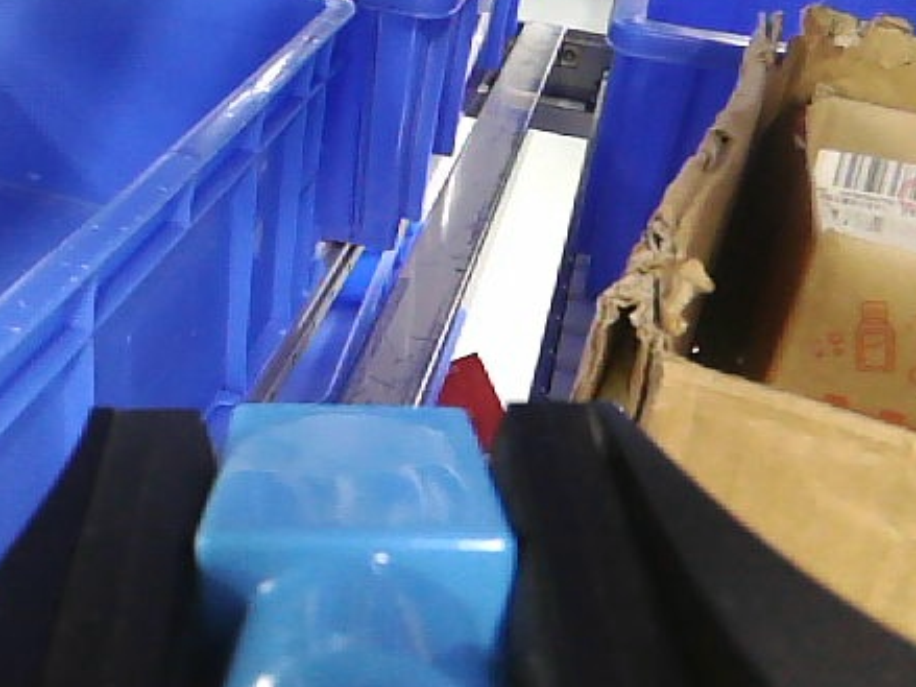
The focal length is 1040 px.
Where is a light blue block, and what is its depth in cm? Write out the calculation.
Location: (351, 537)
Endpoints: (199, 570), (514, 570)
Size in pixels = 514 - 199 = 315 px
Actual size ≈ 2.7 cm
Distance from the camera = focal length · actual size / size in pixels = 1040 · 2.7 / 315 = 8.9 cm
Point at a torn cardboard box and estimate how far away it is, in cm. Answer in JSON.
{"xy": [850, 362], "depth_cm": 34.9}
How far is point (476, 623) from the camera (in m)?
0.090
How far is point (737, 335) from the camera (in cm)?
42.3
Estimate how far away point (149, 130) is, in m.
0.615
